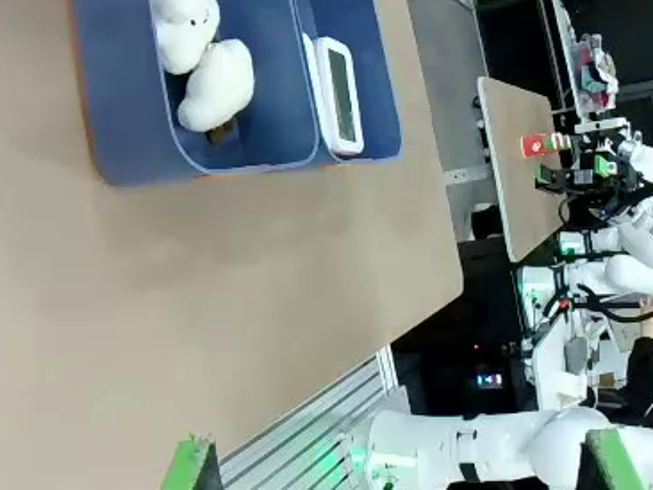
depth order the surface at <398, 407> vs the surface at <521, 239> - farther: surface at <521, 239>
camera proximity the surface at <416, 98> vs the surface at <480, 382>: surface at <416, 98>
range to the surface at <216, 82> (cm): 54.1
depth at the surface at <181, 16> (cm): 49.5
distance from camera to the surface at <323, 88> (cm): 69.2
